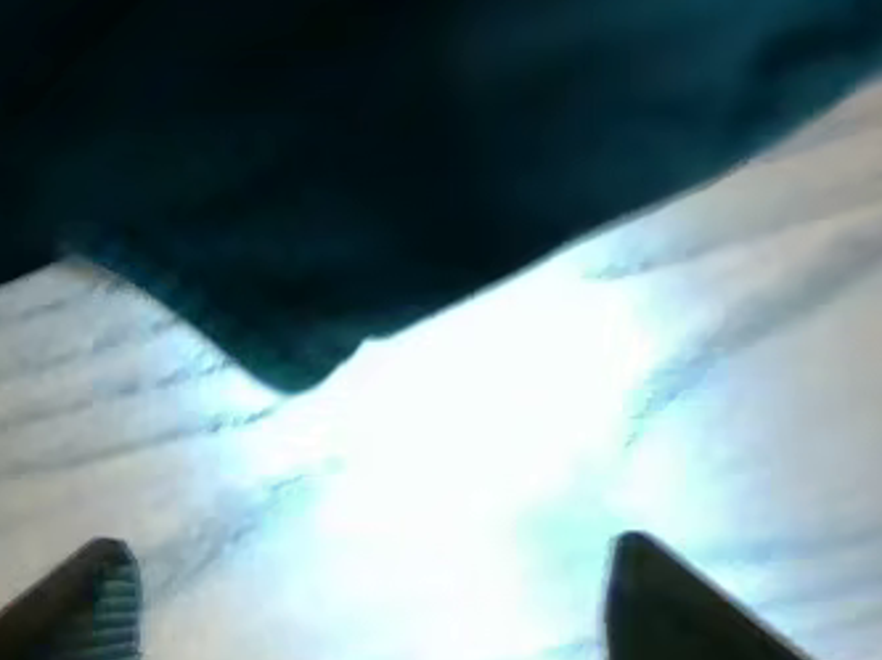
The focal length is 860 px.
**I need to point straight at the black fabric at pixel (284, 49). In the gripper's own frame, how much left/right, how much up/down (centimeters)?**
left by 0.8 centimeters / up by 5.0 centimeters

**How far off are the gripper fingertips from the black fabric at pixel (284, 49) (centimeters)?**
6.3 centimeters

